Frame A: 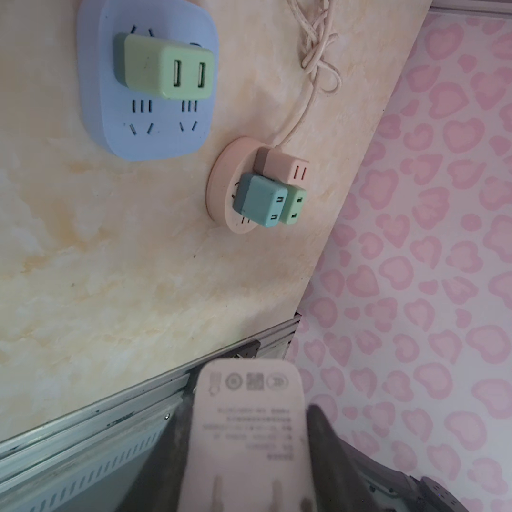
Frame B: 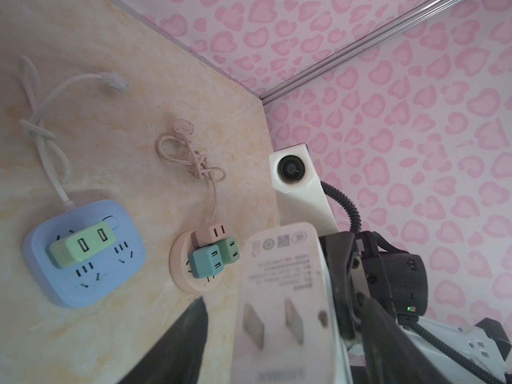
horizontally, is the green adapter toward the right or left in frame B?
left

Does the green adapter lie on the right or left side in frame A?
left

